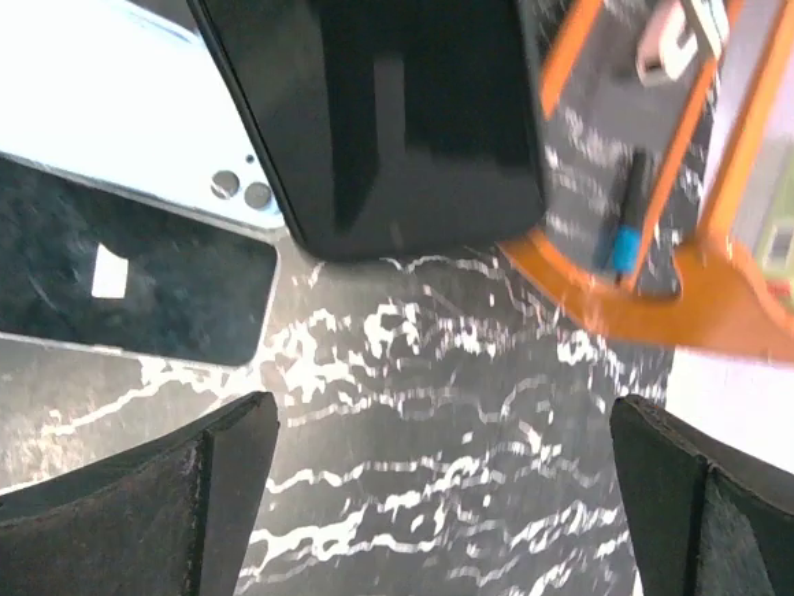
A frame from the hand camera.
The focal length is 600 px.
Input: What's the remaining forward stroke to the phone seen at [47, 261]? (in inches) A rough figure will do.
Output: 4 in
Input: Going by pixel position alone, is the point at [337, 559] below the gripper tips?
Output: Yes
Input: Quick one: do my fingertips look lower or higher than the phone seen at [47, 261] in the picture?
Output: Lower
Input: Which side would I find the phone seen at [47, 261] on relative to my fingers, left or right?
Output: Left
